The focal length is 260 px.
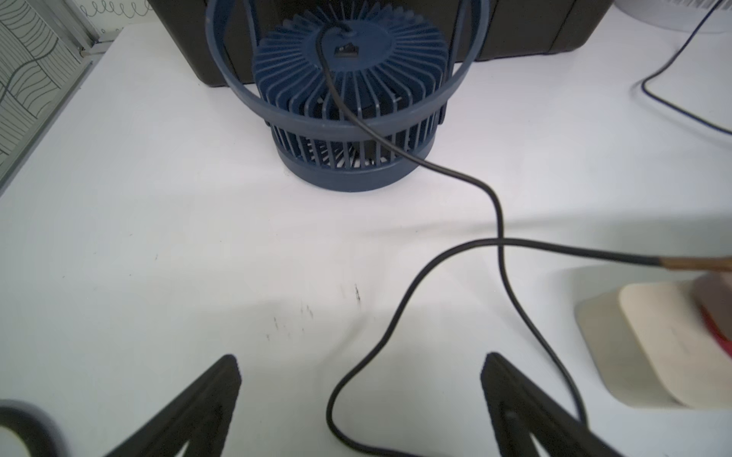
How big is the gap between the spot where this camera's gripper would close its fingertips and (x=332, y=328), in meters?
0.045

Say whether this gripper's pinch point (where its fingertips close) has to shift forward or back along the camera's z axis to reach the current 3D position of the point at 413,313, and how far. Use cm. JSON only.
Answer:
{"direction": "forward", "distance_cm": 4.3}

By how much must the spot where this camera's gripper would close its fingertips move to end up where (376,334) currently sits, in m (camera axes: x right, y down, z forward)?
(0.007, 0.004, 0.039)

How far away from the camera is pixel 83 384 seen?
0.131 metres

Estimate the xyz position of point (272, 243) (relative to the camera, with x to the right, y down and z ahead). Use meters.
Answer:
(-0.058, 0.012, 0.164)

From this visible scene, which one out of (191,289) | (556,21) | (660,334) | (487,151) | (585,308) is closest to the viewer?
(660,334)

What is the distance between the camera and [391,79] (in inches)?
5.41

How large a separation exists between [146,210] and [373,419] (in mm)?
197

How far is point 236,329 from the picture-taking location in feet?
0.458

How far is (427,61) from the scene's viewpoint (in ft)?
0.475

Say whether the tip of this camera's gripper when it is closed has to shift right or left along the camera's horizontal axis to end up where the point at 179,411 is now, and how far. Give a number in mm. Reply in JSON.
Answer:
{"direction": "left", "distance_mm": 49}

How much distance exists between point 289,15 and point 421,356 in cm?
23.8

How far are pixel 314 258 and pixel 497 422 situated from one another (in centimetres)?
11.1

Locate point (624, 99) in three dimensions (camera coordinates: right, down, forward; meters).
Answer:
(0.218, -0.096, 0.213)

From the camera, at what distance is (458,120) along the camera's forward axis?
0.208m

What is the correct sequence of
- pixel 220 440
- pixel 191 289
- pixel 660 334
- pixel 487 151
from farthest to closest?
pixel 487 151, pixel 191 289, pixel 660 334, pixel 220 440

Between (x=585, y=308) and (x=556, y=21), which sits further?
(x=556, y=21)

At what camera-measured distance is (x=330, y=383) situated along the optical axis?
12.5 cm

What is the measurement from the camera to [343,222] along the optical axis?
0.551 feet

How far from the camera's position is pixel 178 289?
0.502 feet

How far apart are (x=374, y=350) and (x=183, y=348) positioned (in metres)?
0.102

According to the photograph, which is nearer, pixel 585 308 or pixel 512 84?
pixel 585 308

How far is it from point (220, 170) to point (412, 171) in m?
0.146

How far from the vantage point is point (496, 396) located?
87 millimetres

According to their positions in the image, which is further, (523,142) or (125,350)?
(523,142)

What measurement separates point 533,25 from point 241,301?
300mm

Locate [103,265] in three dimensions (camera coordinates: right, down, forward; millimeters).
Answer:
(-166, 25, 164)
